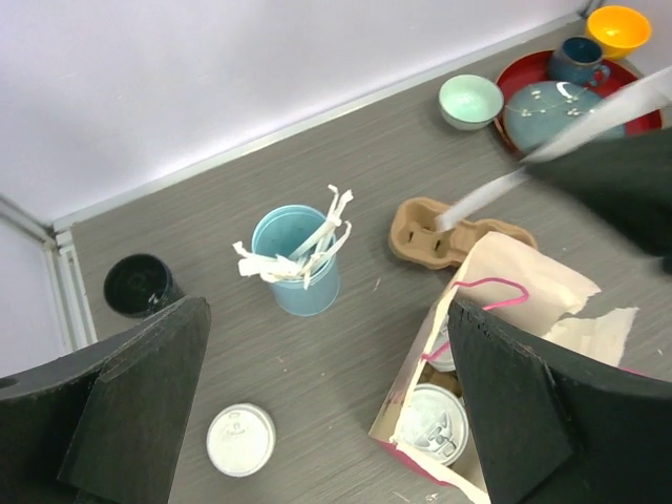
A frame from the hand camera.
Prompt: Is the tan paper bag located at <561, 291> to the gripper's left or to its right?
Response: The answer is right.

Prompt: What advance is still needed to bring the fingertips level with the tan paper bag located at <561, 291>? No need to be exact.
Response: 0.14 metres from the fingertips.

